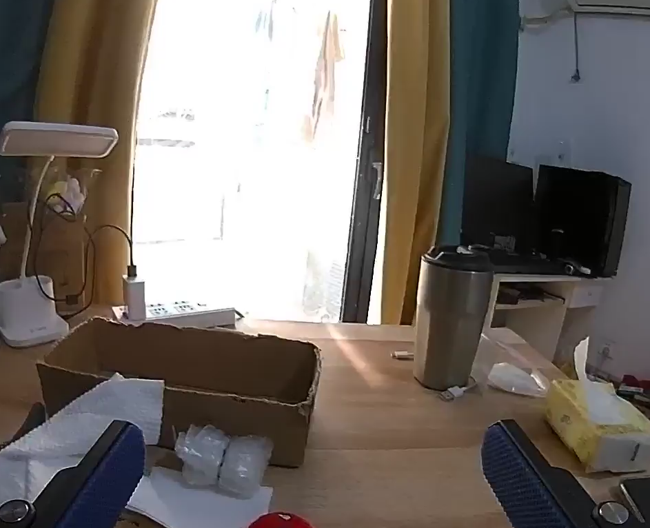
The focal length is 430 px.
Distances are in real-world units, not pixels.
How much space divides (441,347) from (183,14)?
1.625 m

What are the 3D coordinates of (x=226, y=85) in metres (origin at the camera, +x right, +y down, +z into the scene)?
(-0.393, -0.731, 1.594)

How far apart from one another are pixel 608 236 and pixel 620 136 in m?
0.578

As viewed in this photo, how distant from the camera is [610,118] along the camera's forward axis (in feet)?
5.593

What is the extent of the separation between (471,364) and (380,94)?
3.711ft

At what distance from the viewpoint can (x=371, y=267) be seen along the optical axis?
152.5 centimetres

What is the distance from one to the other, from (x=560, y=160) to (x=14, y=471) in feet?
7.587

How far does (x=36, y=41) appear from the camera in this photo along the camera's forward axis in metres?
0.624

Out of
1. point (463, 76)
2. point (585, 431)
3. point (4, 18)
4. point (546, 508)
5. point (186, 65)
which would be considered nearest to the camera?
point (546, 508)

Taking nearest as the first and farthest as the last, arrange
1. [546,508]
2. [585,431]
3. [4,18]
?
[546,508], [585,431], [4,18]

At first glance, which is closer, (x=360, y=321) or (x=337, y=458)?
(x=337, y=458)

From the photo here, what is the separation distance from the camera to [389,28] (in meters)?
1.087

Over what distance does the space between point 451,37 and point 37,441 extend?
136.5cm

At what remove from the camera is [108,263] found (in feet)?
2.391

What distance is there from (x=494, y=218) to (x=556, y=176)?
0.404m

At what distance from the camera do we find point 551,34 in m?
1.868

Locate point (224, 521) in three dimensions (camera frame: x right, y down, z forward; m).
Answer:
(-0.070, 0.179, 0.252)

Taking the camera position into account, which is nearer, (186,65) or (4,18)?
(4,18)

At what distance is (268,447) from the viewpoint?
30.8 cm

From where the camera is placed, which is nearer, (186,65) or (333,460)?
(333,460)

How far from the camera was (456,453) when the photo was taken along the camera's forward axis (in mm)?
360

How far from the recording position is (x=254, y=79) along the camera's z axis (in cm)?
164.2

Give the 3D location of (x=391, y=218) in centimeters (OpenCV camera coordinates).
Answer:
(17.9, -12.6, 114.5)
